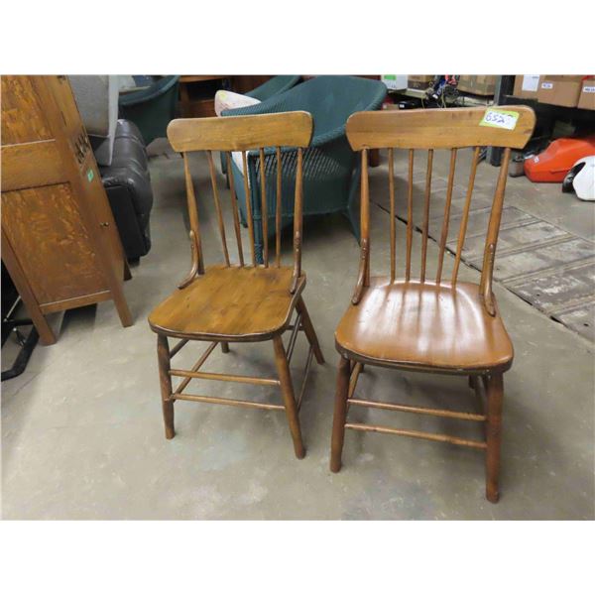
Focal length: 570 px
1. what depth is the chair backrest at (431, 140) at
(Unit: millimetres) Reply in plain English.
In camera coordinates, the chair backrest at (431, 140) has a depth of 1369 millimetres.
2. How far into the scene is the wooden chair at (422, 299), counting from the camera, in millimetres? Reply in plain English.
The camera sees the wooden chair at (422, 299) at a depth of 1456 millimetres.
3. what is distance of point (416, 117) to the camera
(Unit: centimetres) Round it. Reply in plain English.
Relative to the camera, point (416, 117) sits at a depth of 136 centimetres.
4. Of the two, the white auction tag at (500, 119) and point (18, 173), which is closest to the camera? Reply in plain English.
Measured from the camera, the closer of the white auction tag at (500, 119) and point (18, 173) is the white auction tag at (500, 119).
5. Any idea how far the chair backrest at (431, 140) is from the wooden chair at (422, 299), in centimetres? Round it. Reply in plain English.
The chair backrest at (431, 140) and the wooden chair at (422, 299) are 39 centimetres apart.
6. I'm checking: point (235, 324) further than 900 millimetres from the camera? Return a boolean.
True
